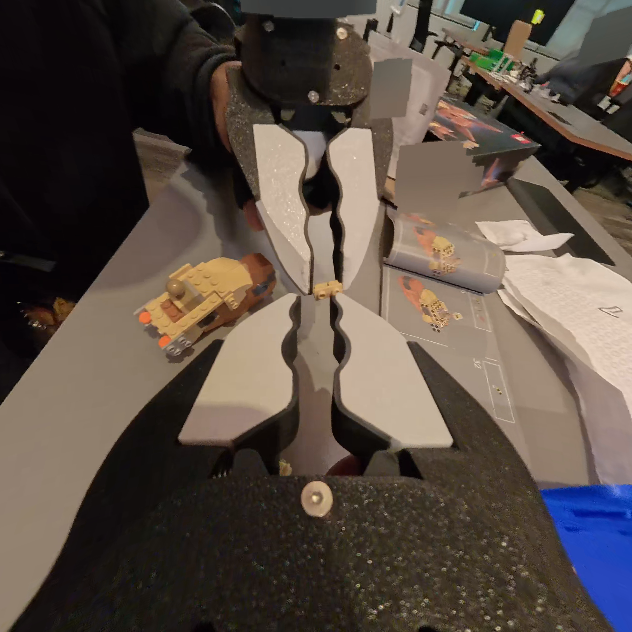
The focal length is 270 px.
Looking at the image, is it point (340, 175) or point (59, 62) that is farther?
point (59, 62)

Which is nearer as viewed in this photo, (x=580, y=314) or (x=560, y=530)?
(x=560, y=530)

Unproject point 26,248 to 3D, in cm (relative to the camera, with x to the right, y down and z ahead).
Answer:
(-21.9, -5.1, 20.1)

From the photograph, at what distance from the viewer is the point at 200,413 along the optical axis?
69 millimetres

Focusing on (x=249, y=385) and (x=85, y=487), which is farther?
(x=85, y=487)

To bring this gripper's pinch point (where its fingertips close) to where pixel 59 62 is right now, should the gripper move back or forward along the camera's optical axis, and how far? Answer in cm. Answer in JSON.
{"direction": "forward", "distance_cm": 5.4}

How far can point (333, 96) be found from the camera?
5.70 inches

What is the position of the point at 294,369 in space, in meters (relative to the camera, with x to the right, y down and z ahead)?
(-0.016, 0.040, 0.201)

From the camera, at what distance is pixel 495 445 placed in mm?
63

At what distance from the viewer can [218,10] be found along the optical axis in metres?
0.419

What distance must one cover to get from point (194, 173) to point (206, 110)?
0.077 meters

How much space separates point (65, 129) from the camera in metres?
0.212

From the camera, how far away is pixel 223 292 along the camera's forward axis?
0.582 feet

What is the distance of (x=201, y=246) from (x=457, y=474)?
0.273 meters

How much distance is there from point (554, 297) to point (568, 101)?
3.408 m

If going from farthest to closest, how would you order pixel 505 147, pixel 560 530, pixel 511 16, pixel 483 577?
pixel 511 16, pixel 505 147, pixel 560 530, pixel 483 577

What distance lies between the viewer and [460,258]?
28.8cm

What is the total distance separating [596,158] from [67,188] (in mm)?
3095

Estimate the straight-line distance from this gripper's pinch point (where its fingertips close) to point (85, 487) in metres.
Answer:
0.162

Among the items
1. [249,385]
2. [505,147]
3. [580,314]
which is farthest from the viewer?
[505,147]

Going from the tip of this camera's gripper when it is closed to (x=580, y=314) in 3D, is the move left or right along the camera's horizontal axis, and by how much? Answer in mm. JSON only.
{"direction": "right", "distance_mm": 283}

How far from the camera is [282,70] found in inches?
5.51

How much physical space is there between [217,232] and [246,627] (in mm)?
294

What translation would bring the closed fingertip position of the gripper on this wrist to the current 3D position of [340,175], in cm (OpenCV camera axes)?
(1.4, -6.8, 0.3)

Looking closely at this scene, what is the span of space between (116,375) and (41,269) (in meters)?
0.093

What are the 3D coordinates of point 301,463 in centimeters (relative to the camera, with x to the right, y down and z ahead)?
(-1.0, 9.6, 17.4)

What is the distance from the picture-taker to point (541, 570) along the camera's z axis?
4.5 cm
